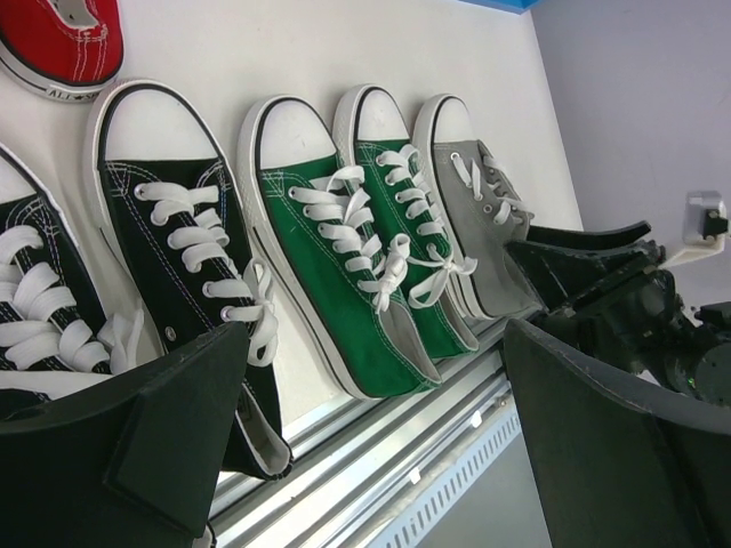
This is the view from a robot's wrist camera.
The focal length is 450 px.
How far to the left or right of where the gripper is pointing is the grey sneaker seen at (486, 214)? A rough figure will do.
12 cm right
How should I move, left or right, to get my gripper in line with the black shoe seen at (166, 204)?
left
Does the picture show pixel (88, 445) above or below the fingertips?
below
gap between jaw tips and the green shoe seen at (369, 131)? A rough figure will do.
28 cm
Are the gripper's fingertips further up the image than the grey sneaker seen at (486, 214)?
no
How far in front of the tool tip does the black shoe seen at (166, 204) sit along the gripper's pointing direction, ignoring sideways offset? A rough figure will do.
11 cm
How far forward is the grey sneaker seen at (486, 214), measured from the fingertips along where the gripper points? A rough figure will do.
27 cm
